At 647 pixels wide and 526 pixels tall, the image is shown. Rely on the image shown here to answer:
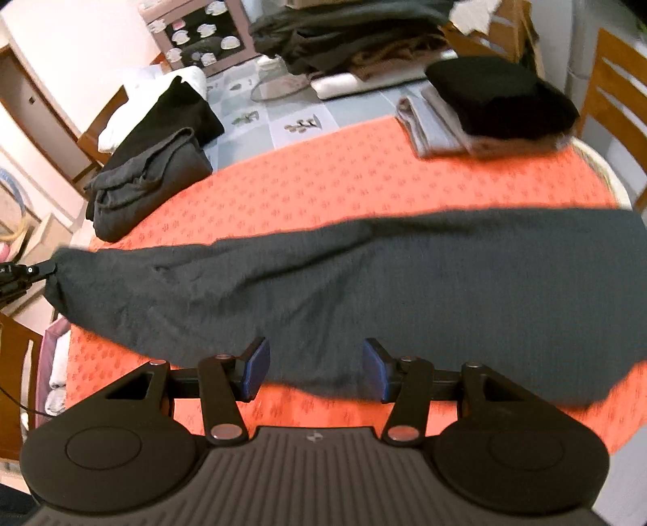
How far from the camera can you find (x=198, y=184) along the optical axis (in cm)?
41.1

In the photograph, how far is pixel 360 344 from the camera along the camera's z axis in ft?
0.743

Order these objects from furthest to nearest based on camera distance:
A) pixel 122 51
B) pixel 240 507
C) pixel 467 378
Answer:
1. pixel 122 51
2. pixel 467 378
3. pixel 240 507

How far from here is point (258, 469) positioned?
0.150 ft

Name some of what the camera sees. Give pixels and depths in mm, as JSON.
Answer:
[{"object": "orange patterned tablecloth", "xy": [324, 186], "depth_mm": 344}]

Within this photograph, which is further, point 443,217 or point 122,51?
point 122,51

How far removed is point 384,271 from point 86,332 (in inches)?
16.18

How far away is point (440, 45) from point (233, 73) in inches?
22.75

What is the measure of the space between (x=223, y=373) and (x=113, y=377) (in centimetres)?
31.2

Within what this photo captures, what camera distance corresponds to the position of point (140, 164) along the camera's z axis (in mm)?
372

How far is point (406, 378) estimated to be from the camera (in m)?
0.082

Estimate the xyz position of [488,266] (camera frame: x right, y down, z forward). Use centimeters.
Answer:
(14.7, -0.6, 22.7)

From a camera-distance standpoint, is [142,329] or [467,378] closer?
[467,378]

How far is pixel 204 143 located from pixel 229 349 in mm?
392

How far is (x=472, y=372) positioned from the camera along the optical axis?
0.262ft

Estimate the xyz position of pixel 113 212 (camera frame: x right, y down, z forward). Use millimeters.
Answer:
(-313, -93, 380)

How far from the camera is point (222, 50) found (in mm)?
670

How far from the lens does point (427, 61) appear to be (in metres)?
0.384
